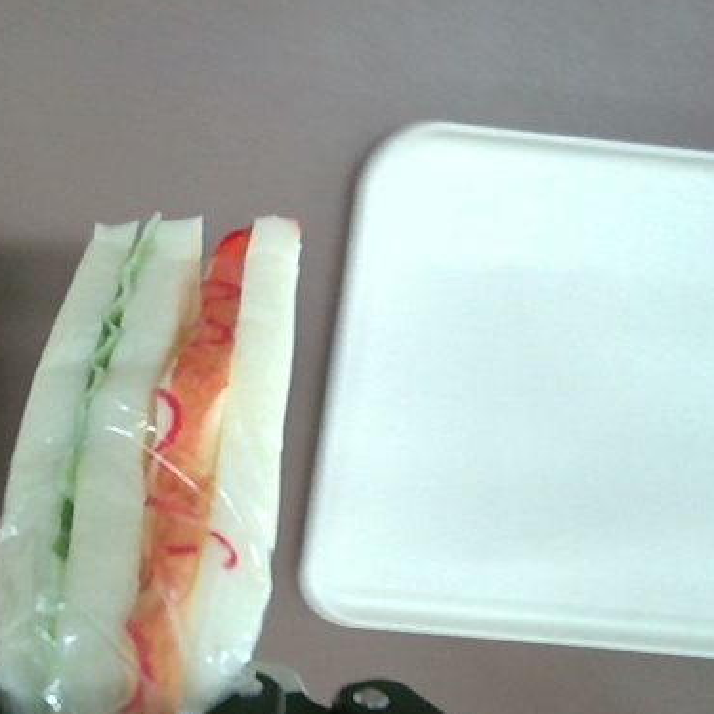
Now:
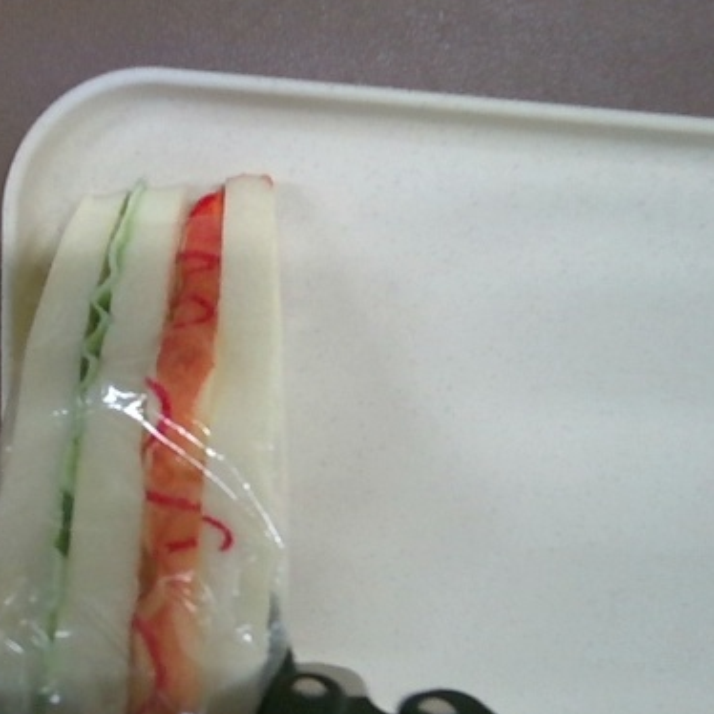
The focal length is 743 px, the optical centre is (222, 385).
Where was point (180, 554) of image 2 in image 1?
moved
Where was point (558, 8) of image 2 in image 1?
[641, 86]
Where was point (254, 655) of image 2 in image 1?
moved
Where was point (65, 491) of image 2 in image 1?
moved
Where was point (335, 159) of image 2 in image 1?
[518, 162]
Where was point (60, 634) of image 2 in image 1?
moved
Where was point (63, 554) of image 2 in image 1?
moved
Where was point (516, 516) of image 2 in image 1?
[597, 357]
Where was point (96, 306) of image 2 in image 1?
moved
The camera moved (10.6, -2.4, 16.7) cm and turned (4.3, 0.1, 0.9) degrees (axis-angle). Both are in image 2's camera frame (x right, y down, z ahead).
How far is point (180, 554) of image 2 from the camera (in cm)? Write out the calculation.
Match in image 1: it moved, so can't triangulate
Depth by eye ≈ 11.7 cm
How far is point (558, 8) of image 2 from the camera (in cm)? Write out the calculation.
Match in image 1: (641, 86)
Lens distortion: small
Corrected for the turn = (641, 86) rotated by (-4.3, -0.1, -0.9) degrees = (624, 143)
Shift in y = 143 − 8 = 135 px
Pixels from centre = 143 − 385 = -242 px
Depth = (focal length × move down − pixels from centre × move ahead) ÷ shift = (743 × (-2.4) − (-242) × 16.7) ÷ 135 = (-1783.2 − (-4041.4)) ÷ 135 = 2258.2 ÷ 135 = 16.7 cm
